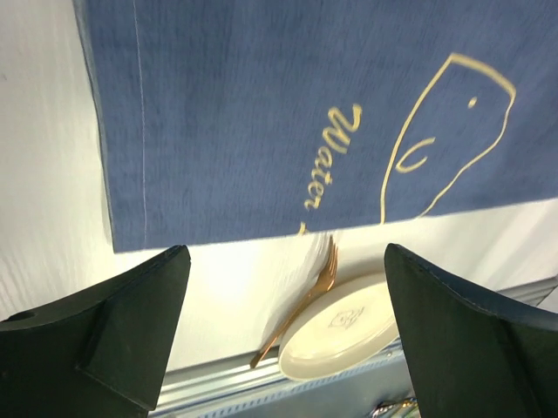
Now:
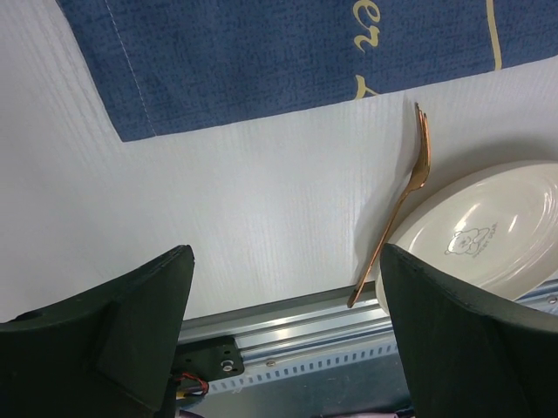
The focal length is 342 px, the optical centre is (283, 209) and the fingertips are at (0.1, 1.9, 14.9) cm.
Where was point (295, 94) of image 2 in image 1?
[258, 230]
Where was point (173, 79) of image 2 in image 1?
[173, 216]
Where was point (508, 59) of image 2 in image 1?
[388, 219]
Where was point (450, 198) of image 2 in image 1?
[341, 291]
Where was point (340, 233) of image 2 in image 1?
[258, 315]
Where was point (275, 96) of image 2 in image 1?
[244, 231]
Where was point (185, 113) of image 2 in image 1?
[175, 238]
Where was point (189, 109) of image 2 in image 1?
[179, 235]
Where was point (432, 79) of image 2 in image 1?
[344, 227]
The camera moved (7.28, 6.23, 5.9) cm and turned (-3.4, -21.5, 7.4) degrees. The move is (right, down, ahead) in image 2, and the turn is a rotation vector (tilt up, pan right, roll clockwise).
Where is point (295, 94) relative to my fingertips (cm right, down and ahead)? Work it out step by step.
In image 1: (258, 230)
Lens distortion: small
Corrected for the turn = (258, 230) rotated by (3.4, 21.5, -7.4) degrees = (391, 205)
Parallax in y = 205 − 94 = 111 px
Pixels from centre = 205 − 209 = -4 px
Depth = (focal length × move down − pixels from centre × move ahead) / parallax = (342 × 6.23 − (-4) × 5.9) / 111 = (2130.66 − (-23.6)) / 111 = 2154.26 / 111 = 19.4 cm
Right of the camera = (x − centre x) × depth / focal length = (295 − 283) × 19.4 / 342 = 0.7 cm
Down from the camera = (y − centre y) × depth / focal length = (94 − 209) × 19.4 / 342 = -6.5 cm
Offset = (right, down, depth) − fingertips = (0.7, -6.5, 19.4) − (0.1, 1.9, 14.9) = (0.6, -8.4, 4.5) cm
Between the fingers? no
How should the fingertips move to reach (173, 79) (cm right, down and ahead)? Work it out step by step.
In image 1: (173, 216)
Lens distortion: small
Corrected for the turn = (173, 216) rotated by (3.4, 21.5, -7.4) degrees = (305, 201)
Parallax in x = 305 − 173 = 132 px
Pixels from centre = 305 − 283 = 22 px
Depth = (focal length × move right − pixels from centre × move ahead) / parallax = (342 × 7.28 − 22 × 5.9) / 132 = (2489.76 − 129.8) / 132 = 2359.96 / 132 = 17.9 cm
Right of the camera = (x − centre x) × depth / focal length = (173 − 283) × 17.9 / 342 = -5.8 cm
Down from the camera = (y − centre y) × depth / focal length = (79 − 209) × 17.9 / 342 = -6.8 cm
Offset = (right, down, depth) − fingertips = (-5.8, -6.8, 17.9) − (0.1, 1.9, 14.9) = (-5.9, -8.7, 3.0) cm
Between the fingers? no
